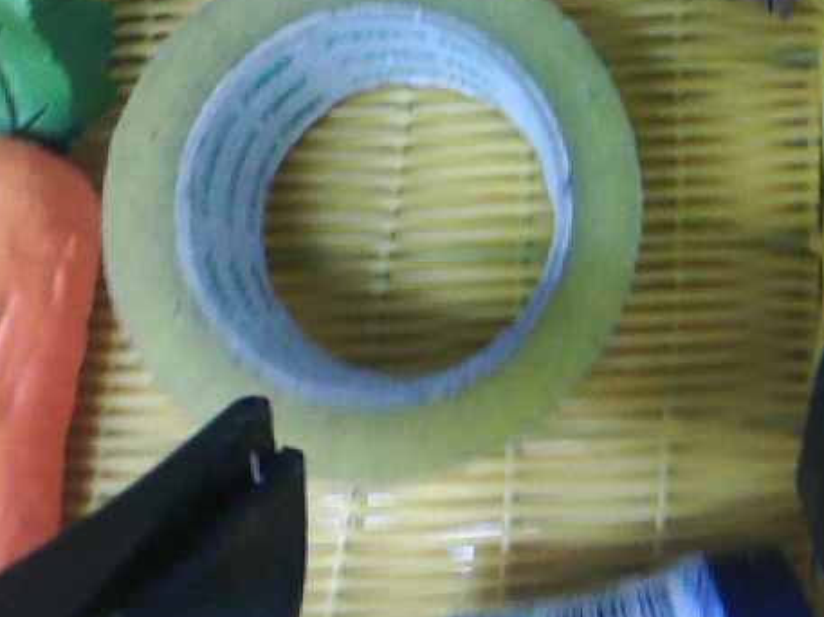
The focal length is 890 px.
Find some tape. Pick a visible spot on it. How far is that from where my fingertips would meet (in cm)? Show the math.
Where the fingertips would meet: pixel (550, 455), depth ≈ 11.7 cm
Tape: pixel (330, 24), depth ≈ 19.0 cm
Forward = object depth - fingertip depth = 19.0 - 11.7 = 7.3 cm
Right of the fingertips ≈ -4.5 cm
Down from the fingertips ≈ -7.2 cm
Distance = √(forward² + right² + down²) = √(7.3² + (-4.5)² + (-7.2)²) = 11.2 cm
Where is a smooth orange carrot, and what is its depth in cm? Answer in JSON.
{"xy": [26, 204], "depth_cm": 20.6}
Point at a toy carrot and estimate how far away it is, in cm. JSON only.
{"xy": [35, 42], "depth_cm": 20.6}
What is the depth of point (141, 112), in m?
0.186
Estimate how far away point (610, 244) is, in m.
0.182
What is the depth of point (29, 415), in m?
0.209
